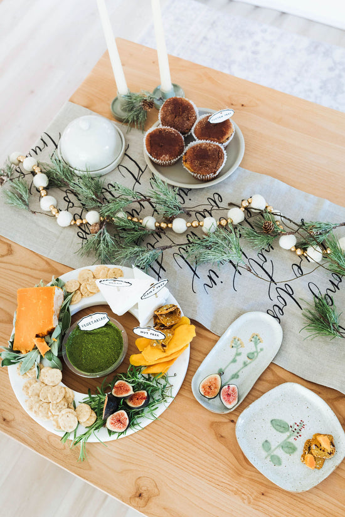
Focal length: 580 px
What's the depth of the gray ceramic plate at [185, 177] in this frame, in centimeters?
108.5
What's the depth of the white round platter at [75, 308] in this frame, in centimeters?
97.4
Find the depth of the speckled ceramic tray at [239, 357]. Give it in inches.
37.9
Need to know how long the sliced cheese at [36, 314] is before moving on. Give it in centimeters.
11.3
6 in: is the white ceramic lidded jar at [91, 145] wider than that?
No
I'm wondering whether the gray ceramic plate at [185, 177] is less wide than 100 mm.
No
